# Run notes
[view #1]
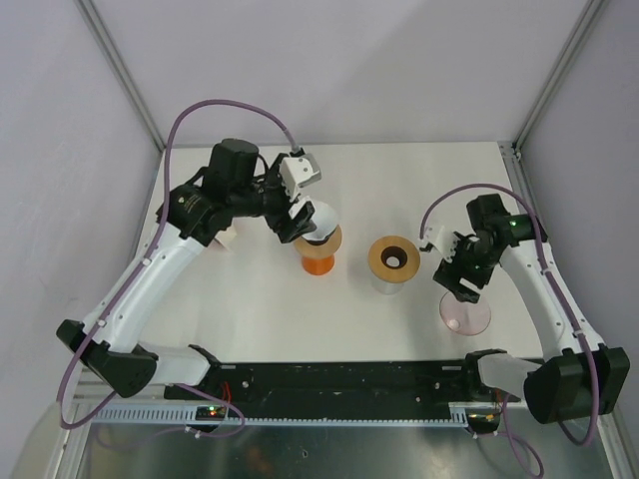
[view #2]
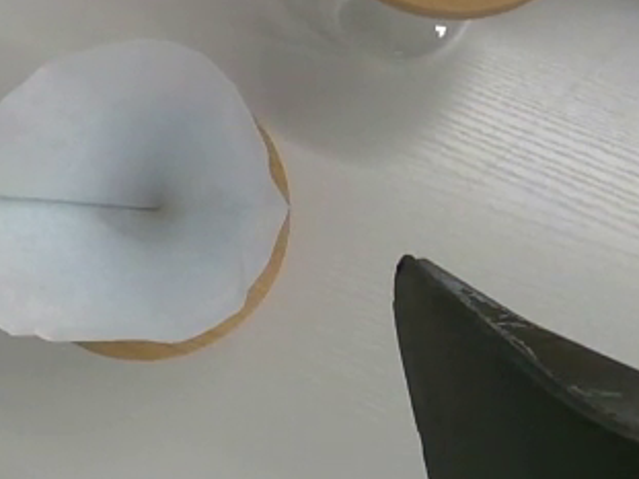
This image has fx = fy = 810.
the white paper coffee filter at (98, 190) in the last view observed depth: 0.235 m
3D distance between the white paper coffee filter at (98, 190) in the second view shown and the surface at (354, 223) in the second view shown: 0.245 m
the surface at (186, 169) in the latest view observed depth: 0.238 m
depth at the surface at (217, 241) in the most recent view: 0.242 m
